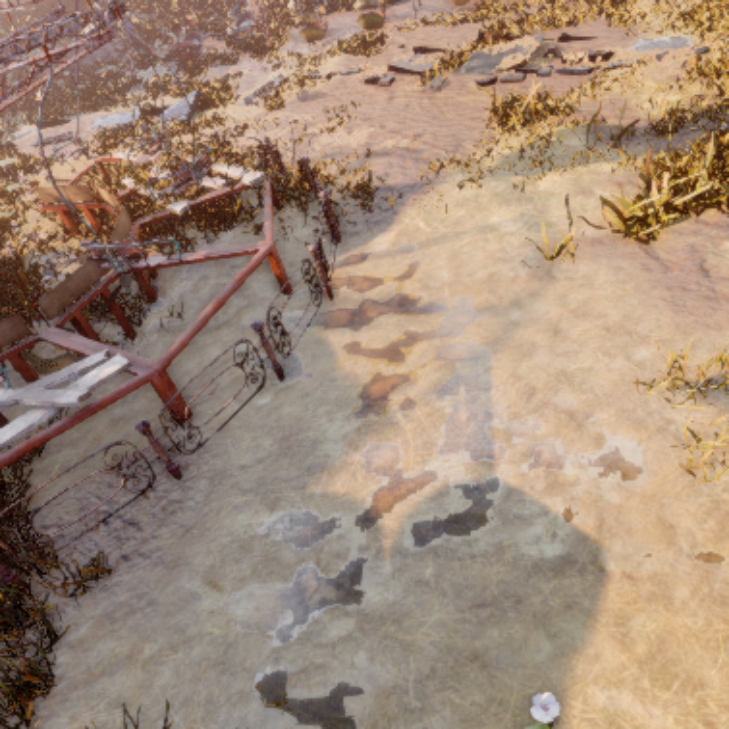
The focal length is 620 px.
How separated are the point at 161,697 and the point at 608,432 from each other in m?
5.15

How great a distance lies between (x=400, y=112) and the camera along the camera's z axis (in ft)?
54.1

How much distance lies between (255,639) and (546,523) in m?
3.02

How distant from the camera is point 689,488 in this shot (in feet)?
18.5

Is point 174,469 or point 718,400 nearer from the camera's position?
point 718,400

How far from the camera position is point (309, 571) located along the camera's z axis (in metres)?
6.18

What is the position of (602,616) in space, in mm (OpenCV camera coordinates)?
(2062, 2179, 4922)

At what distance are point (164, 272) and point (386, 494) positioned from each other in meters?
7.67

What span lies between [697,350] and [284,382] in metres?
5.44

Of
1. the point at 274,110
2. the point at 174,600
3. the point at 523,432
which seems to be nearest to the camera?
the point at 174,600

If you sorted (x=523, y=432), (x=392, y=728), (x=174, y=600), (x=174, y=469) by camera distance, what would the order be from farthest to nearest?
1. (x=174, y=469)
2. (x=523, y=432)
3. (x=174, y=600)
4. (x=392, y=728)

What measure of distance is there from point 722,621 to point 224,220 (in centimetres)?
1117

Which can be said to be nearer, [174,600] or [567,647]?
[567,647]

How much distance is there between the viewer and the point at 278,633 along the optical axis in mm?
5702

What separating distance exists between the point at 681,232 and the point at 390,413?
5340mm

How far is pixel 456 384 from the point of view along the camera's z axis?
7859mm

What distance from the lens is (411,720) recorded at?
4.71 metres

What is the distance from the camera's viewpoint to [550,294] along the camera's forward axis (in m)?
8.83

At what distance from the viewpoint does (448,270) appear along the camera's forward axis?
32.9ft

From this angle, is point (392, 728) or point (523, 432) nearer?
point (392, 728)

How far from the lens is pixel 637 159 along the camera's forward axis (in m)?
11.4

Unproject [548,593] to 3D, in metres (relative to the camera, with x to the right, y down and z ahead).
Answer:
(1.67, 2.07, 5.23)

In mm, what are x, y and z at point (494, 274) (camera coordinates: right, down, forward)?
(2036, -1337, 9528)
